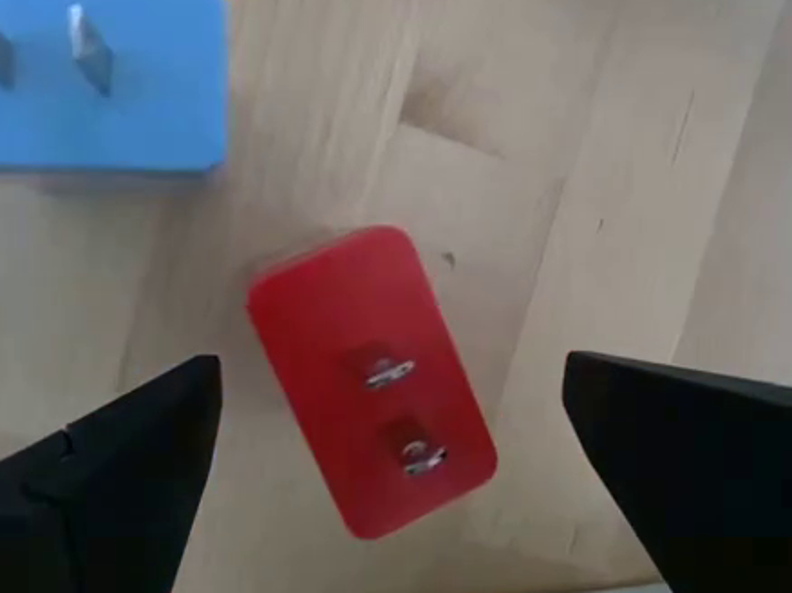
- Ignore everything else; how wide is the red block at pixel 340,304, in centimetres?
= 2.7
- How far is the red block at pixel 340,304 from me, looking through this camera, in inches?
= 3.5
